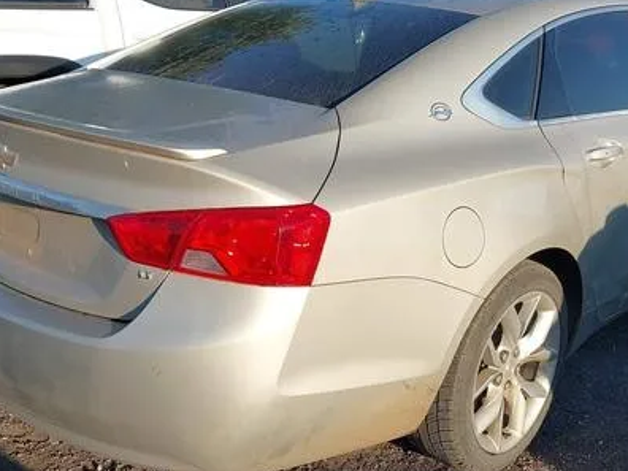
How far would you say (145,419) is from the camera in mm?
2285

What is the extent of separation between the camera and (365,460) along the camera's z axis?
3063 millimetres

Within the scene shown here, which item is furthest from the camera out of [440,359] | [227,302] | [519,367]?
[519,367]

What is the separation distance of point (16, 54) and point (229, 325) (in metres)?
3.66

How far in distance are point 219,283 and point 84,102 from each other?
91cm

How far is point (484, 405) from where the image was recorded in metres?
2.92

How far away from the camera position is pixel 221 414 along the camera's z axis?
2.22m

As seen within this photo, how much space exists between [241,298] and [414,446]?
109cm

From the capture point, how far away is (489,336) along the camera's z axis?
2.76 m

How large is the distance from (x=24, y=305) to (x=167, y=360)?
558 millimetres

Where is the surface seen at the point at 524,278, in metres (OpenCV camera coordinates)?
(0.71, 0.15, 2.86)

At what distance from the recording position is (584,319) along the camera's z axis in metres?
3.31

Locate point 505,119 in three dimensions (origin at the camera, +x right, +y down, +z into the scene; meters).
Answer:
(0.66, -0.40, 2.93)

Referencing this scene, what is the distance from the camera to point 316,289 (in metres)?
2.22

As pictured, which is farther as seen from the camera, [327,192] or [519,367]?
[519,367]

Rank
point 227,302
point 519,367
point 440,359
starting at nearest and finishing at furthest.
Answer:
point 227,302
point 440,359
point 519,367

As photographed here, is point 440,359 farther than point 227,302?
Yes

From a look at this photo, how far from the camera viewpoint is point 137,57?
3482mm

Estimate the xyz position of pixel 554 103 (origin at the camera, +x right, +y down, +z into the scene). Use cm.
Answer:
(90, -50, 316)

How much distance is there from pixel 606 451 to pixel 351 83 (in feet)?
5.47

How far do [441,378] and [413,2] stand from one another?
1.56 meters

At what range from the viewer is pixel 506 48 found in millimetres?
3015

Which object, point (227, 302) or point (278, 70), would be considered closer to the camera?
point (227, 302)
